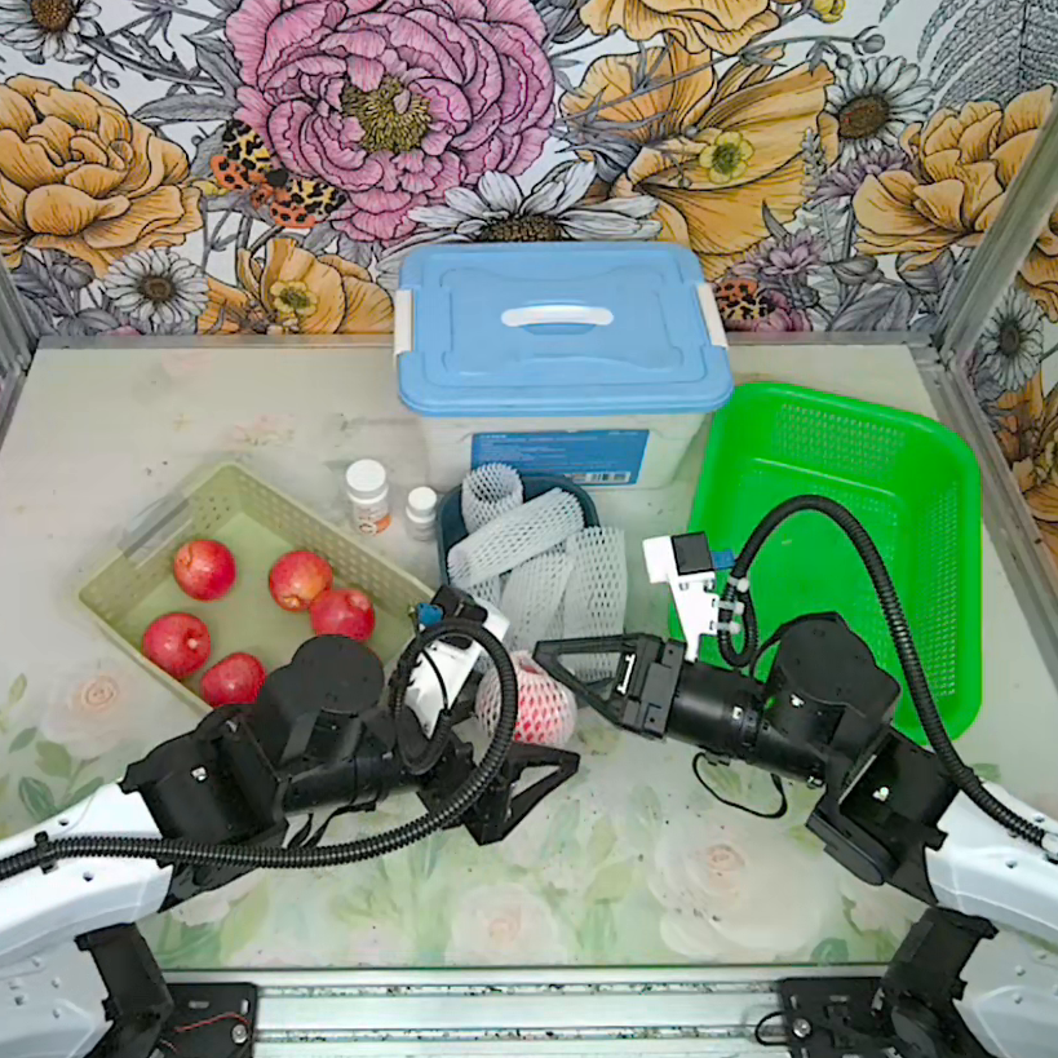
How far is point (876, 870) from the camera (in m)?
0.588
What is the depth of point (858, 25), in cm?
96.9
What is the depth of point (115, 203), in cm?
112.4
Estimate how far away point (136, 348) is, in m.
1.257
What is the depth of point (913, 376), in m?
1.210
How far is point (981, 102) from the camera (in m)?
1.033
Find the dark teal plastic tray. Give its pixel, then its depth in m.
(451, 518), 1.003 m
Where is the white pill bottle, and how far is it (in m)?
(366, 478), 1.017 m
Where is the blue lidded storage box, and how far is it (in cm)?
(597, 363), 97.6 cm
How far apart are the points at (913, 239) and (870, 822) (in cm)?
80.3
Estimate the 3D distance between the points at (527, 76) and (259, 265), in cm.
39.9
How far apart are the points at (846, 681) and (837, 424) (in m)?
0.543
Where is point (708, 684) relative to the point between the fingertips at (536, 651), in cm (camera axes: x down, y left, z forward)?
0.9, -11.0, -5.5
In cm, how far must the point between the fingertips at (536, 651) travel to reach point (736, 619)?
14.4
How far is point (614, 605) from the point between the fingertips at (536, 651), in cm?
19.7
